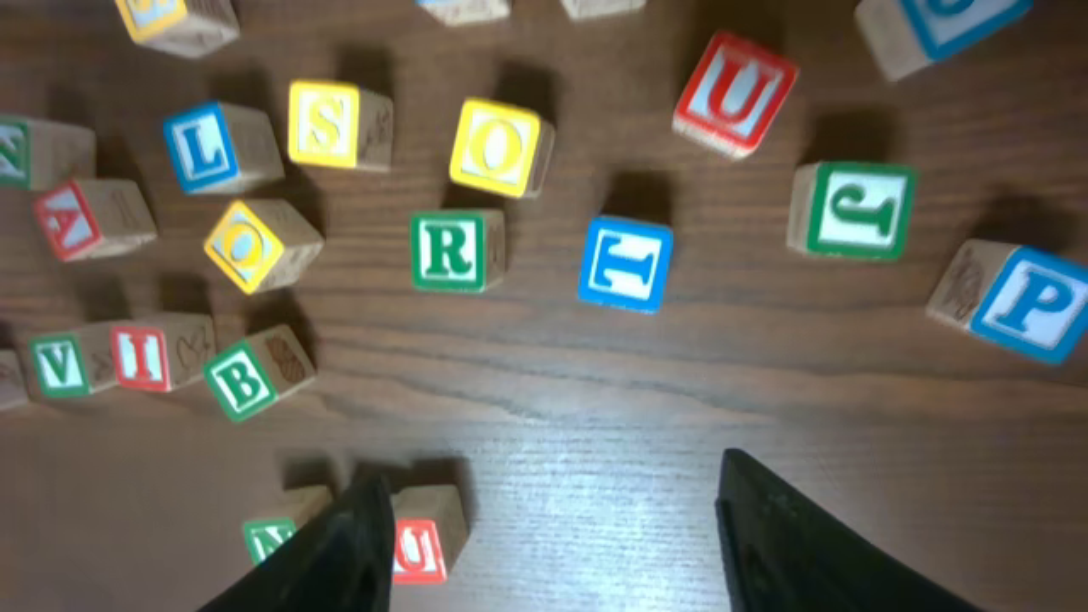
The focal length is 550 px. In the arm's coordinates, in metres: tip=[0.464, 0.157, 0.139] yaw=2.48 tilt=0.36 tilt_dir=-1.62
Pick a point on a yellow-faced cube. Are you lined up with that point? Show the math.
Yellow-faced cube: pixel (504, 135)
Where the gripper would land: (612, 339)
Offset right in the image ≈ -0.038 m
Offset up in the image ≈ 0.081 m
Image right, in the arm's axes = (cos(yaw), sin(yaw)) = (cos(2.48), sin(2.48)) = (-0.789, 0.614)
Image up, in the arm's axes = (-sin(yaw), cos(yaw)) = (-0.614, -0.789)
Move = offset right * image right + offset up * image up = -0.038 * (-0.789, 0.614) + 0.081 * (-0.614, -0.789) = (-0.020, -0.087) m
Goal = tip + move = (0.464, 0.157) + (-0.020, -0.087) = (0.444, 0.070) m
Length of the move = sqrt((-0.020)^2 + (-0.087)^2) = 0.089 m
Lined up (within 0.02 m)? 0.089 >= 0.02, so no
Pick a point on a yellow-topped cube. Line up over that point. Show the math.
Yellow-topped cube: pixel (342, 116)
Where the gripper would land: (612, 339)
Offset right in the image ≈ -0.101 m
Offset up in the image ≈ 0.090 m
Image right, in the arm's axes = (cos(yaw), sin(yaw)) = (cos(2.48), sin(2.48)) = (-0.789, 0.614)
Image up, in the arm's axes = (-sin(yaw), cos(yaw)) = (-0.614, -0.789)
Move = offset right * image right + offset up * image up = -0.101 * (-0.789, 0.614) + 0.090 * (-0.614, -0.789) = (0.024, -0.133) m
Goal = tip + move = (0.464, 0.157) + (0.024, -0.133) = (0.488, 0.024) m
Length of the move = sqrt(0.024^2 + (-0.133)^2) = 0.135 m
Already lined up (within 0.02 m)? 0.135 >= 0.02, so no
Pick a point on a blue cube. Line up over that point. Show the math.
Blue cube: pixel (629, 245)
Where the gripper would land: (612, 339)
Offset right in the image ≈ 0.008 m
Offset up in the image ≈ 0.042 m
Image right, in the arm's axes = (cos(yaw), sin(yaw)) = (cos(2.48), sin(2.48)) = (-0.789, 0.614)
Image up, in the arm's axes = (-sin(yaw), cos(yaw)) = (-0.614, -0.789)
Move = offset right * image right + offset up * image up = 0.008 * (-0.789, 0.614) + 0.042 * (-0.614, -0.789) = (-0.032, -0.028) m
Goal = tip + move = (0.464, 0.157) + (-0.032, -0.028) = (0.432, 0.129) m
Length of the move = sqrt((-0.032)^2 + (-0.028)^2) = 0.043 m
Already lined up (within 0.02 m)? 0.043 >= 0.02, so no
